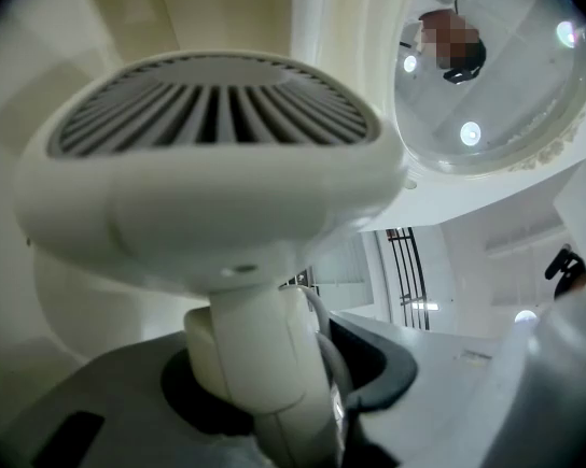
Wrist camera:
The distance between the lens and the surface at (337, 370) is 5.7 centimetres.
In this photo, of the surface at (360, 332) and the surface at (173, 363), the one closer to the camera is the surface at (173, 363).
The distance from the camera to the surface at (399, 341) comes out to 5.6 centimetres.
